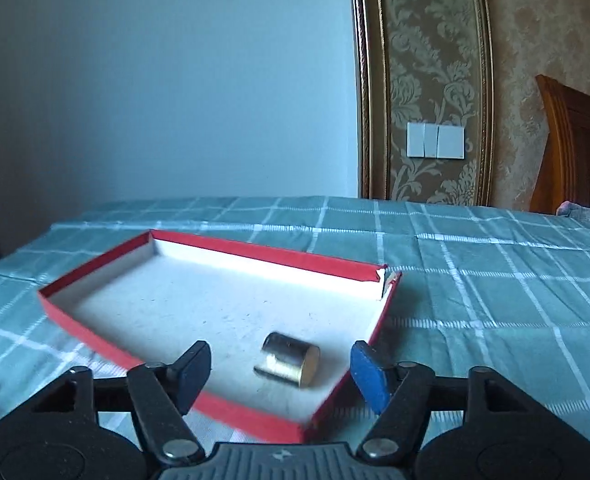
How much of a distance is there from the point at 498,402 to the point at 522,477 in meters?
0.037

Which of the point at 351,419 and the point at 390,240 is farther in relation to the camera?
the point at 390,240

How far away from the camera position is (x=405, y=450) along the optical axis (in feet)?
0.174

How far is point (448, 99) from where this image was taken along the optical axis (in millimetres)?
786

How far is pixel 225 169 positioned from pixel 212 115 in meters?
0.150

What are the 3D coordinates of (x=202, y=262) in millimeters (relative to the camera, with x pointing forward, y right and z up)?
(402, -112, -26)

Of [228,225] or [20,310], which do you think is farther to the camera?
[228,225]

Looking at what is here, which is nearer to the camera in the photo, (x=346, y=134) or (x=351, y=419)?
(x=351, y=419)

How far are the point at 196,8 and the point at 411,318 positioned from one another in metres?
0.881

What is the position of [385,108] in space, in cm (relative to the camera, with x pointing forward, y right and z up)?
(77.7, 22.4, 32.7)

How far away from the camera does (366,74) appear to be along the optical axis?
744mm

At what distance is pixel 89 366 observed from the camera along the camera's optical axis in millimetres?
240

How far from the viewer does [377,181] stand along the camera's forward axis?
0.848m

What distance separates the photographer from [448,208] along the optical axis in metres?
0.586

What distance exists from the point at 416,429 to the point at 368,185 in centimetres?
82.5

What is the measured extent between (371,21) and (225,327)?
2.540 feet

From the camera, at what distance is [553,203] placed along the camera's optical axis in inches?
33.08

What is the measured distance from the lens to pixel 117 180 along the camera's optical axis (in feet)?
2.846

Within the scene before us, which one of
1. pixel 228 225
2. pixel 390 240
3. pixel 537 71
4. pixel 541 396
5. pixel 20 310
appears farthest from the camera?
pixel 537 71

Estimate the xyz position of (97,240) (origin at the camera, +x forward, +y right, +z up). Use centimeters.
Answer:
(51.1, -33.4, 0.4)

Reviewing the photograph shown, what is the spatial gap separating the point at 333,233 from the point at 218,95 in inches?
21.68

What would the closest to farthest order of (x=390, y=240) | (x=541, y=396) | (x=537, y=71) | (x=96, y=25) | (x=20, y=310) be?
(x=541, y=396), (x=20, y=310), (x=390, y=240), (x=96, y=25), (x=537, y=71)

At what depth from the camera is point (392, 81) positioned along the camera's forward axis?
29.92 inches
